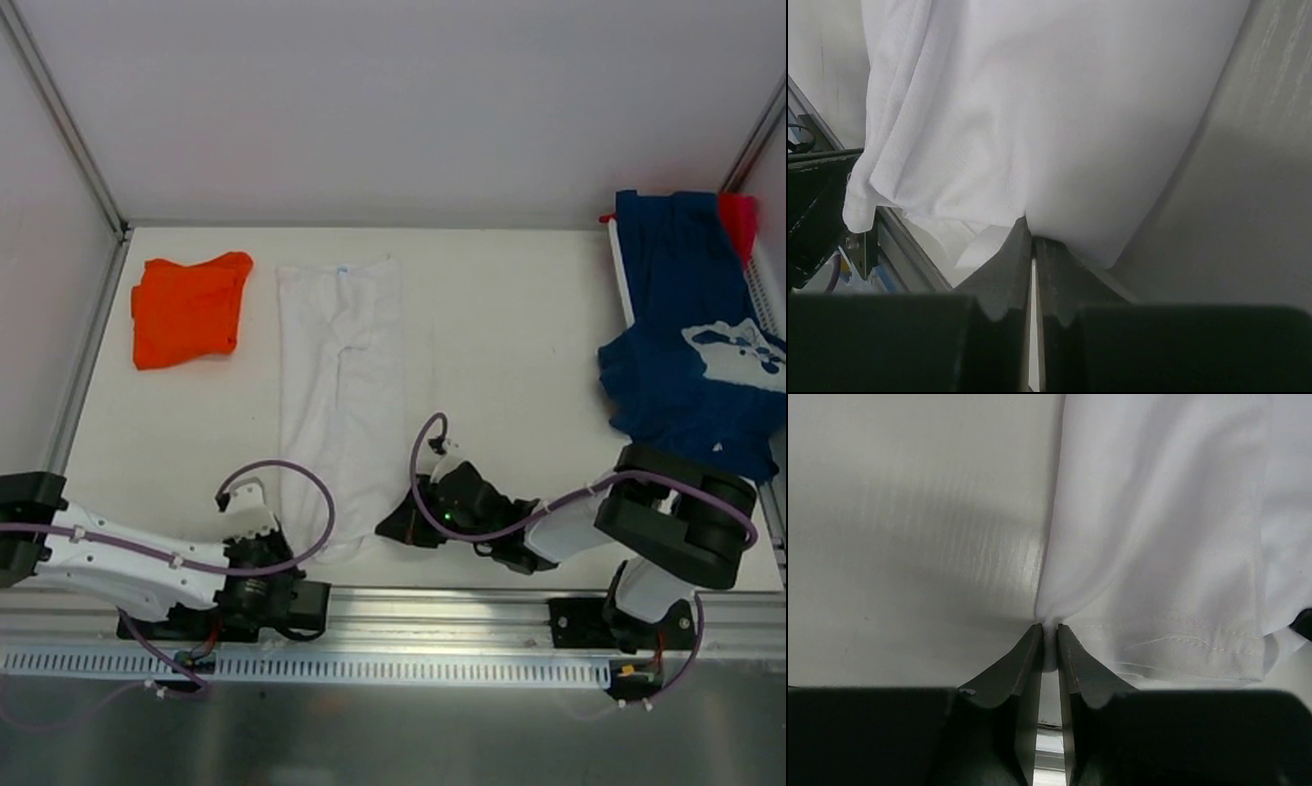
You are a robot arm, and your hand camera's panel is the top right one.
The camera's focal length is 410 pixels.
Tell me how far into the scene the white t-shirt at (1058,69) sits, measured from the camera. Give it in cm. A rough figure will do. 13
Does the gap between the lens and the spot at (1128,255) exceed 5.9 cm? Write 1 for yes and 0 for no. 1
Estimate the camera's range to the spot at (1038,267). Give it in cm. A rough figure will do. 11
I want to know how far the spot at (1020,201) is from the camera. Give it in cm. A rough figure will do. 15
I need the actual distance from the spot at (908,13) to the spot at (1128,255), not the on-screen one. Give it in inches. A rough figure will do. 5
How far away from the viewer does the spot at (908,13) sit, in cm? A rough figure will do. 17
